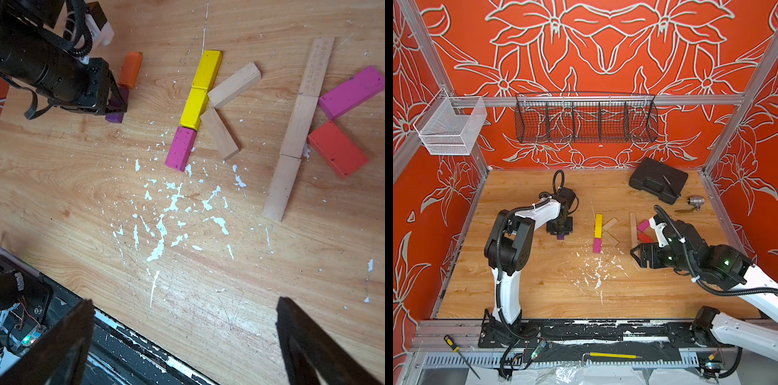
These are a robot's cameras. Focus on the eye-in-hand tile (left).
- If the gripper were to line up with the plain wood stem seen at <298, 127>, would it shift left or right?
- right
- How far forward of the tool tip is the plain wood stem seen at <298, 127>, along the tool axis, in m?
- approximately 0.211 m
